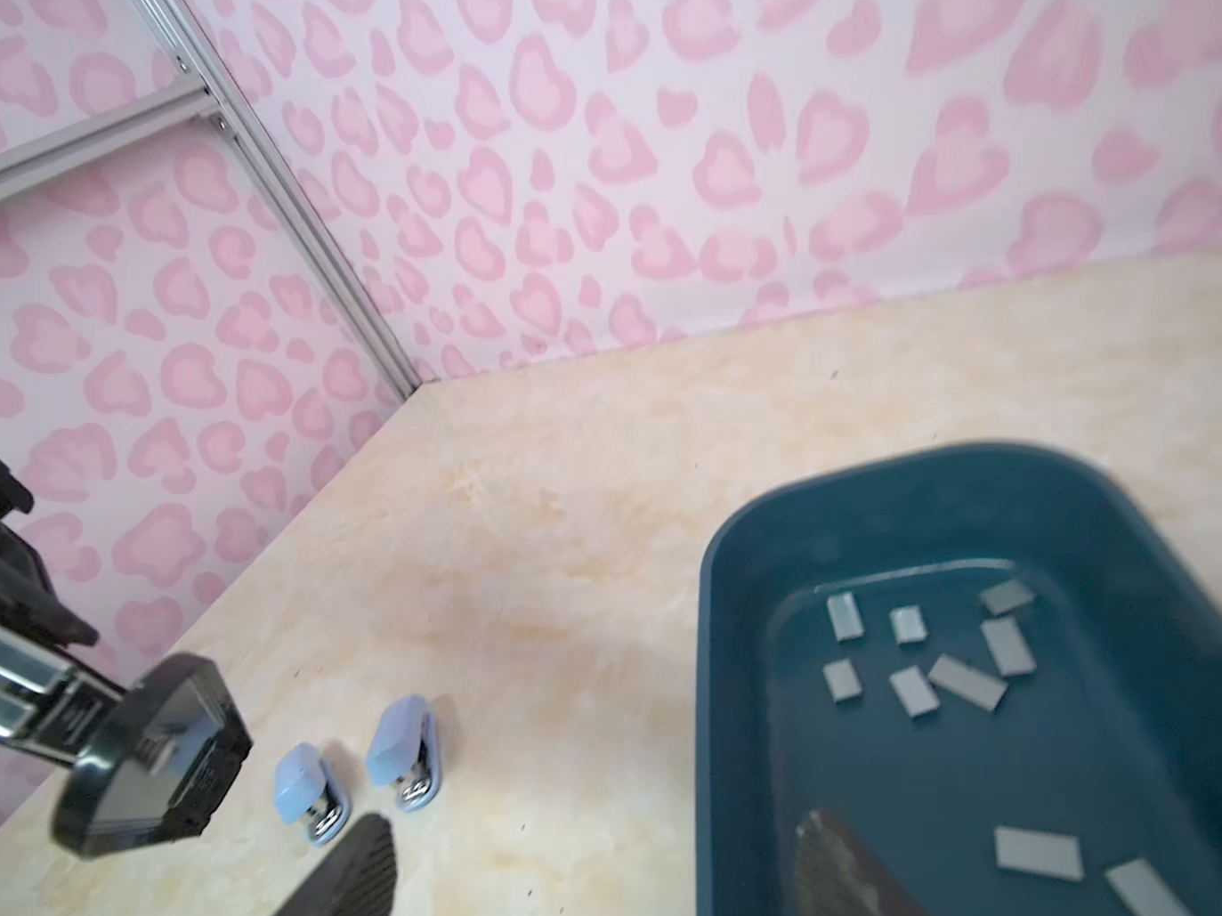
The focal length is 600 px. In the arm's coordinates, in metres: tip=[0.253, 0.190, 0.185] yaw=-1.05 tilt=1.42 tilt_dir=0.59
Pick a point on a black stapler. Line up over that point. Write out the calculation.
Black stapler: pixel (18, 698)
Where the gripper would land: below the image
Gap right in the image ≈ -0.107 m
Gap up in the image ≈ 0.032 m
Image right, in the arm's axes = (cos(yaw), sin(yaw)) = (cos(-1.05), sin(-1.05)) = (0.498, -0.867)
Image up, in the arm's axes = (-sin(yaw), cos(yaw)) = (0.867, 0.498)
Move = gap right · image right + gap up · image up = -0.107 · (0.498, -0.867) + 0.032 · (0.867, 0.498) = (-0.026, 0.109) m
New position = tip + move = (0.253, 0.190) + (-0.026, 0.109) = (0.227, 0.299) m
Length of the move = √((-0.026)² + 0.109²) = 0.112 m
Lined up before moving (within 0.02 m)? 0.112 ≥ 0.02, so no
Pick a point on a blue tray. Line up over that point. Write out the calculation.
Blue tray: pixel (730, 707)
Where the gripper would land: below the image
Gap right in the image ≈ 0.005 m
Gap up in the image ≈ 0.108 m
Image right, in the arm's axes = (cos(yaw), sin(yaw)) = (cos(-1.05), sin(-1.05)) = (0.498, -0.867)
Image up, in the arm's axes = (-sin(yaw), cos(yaw)) = (0.867, 0.498)
Move = gap right · image right + gap up · image up = 0.005 · (0.498, -0.867) + 0.108 · (0.867, 0.498) = (0.096, 0.049) m
New position = tip + move = (0.253, 0.190) + (0.096, 0.049) = (0.349, 0.239) m
Length of the move = √(0.096² + 0.049²) = 0.108 m
Lined up before moving (within 0.02 m)? 0.108 ≥ 0.02, so no
